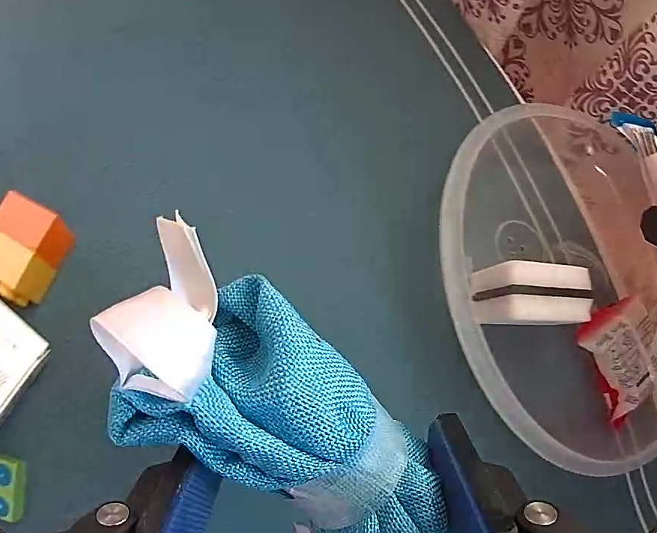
**Question:** What's the as-the-crow-flies distance from the rolled teal cloth at (282, 376) to the point at (177, 76) (inches)?
**Answer:** 8.7

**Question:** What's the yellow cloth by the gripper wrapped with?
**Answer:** The cloth is blue, not yellow, and it has a translucent whitish band around it.

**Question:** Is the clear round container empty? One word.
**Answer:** No

**Question:** How do the point at (177, 76) and the point at (277, 458) compare, which is closer to the camera?
**Answer:** point at (277, 458)

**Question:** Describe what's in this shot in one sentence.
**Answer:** A gripper is at a bundled blue cloth with a white tag on a dark grey-green surface, next to a clear round container holding a white block with a dark stripe and a red and white packet, with colored blocks at the left edge.

**Question:** Out of the point at (212, 155) and the rolled teal cloth at (282, 376), which is closer in?
**Answer:** rolled teal cloth at (282, 376)

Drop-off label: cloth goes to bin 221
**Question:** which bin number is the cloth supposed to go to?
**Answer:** Bin 221

**Question:** The point at (289, 352): less than 2 in from camera? Answer yes or no.
**Answer:** no

